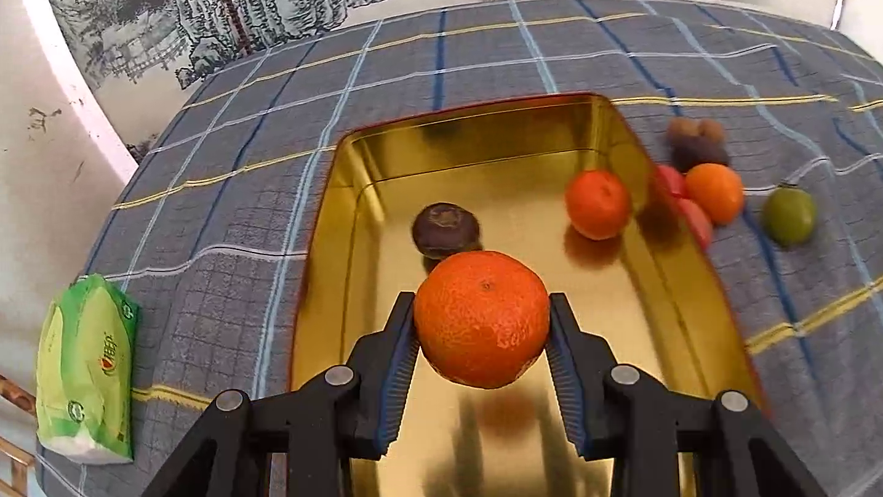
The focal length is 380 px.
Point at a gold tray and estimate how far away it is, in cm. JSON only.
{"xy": [338, 257], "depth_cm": 20.5}
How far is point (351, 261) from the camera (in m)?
0.221
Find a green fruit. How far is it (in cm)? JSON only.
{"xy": [789, 215], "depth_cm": 17.7}
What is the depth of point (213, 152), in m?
0.345
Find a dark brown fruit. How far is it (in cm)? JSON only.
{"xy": [445, 230], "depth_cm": 20.5}
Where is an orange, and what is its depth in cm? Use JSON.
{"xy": [482, 318], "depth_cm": 9.3}
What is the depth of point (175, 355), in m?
0.162
